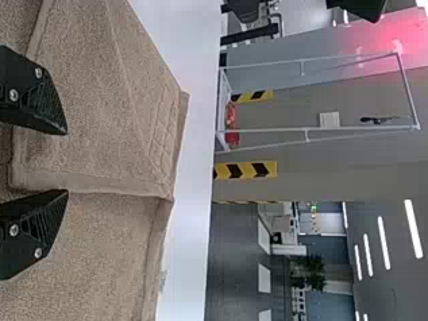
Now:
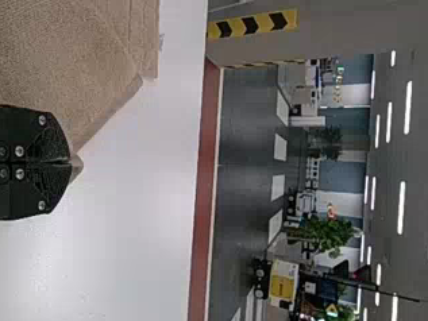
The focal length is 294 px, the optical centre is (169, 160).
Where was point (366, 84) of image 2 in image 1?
[339, 213]
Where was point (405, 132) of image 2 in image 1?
[387, 268]
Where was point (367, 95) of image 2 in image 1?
[342, 224]
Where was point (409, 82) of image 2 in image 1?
[379, 217]
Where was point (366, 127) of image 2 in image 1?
[346, 256]
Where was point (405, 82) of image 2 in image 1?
[376, 217]
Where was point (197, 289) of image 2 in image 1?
out of view
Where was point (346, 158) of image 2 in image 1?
[331, 289]
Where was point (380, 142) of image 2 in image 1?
[363, 274]
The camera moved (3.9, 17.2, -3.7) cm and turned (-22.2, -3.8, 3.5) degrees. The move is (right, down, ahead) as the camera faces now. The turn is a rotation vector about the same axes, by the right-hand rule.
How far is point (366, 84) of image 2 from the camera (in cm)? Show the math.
Match in image 1: (339, 213)
Lens distortion: small
Without the rotation = (339, 213) rotated by (22.2, 3.8, -3.5) degrees = (368, 86)
Parallax in x = 368 − 366 = 2 px, too small to triangulate
Depth ≈ 1252.9 cm
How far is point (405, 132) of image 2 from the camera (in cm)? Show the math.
Match in image 1: (387, 268)
Lens distortion: small
Without the rotation = (387, 268) rotated by (22.2, 3.8, -3.5) degrees = (408, 138)
Parallax in y = 138 − 132 = 6 px, too small to triangulate
Depth ≈ 706.5 cm
